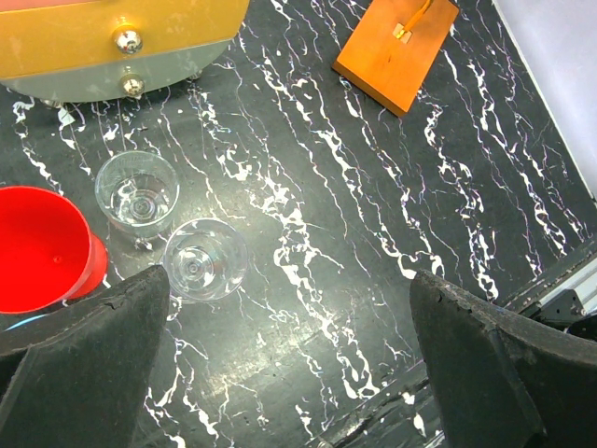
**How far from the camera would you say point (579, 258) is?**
Roughly 0.646m.

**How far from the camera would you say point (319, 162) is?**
Roughly 0.522m.

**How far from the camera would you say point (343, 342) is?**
Roughly 0.494m.

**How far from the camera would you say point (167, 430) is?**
Roughly 0.416m.

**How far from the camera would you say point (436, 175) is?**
Roughly 0.580m.

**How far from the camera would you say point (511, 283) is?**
Roughly 0.592m.

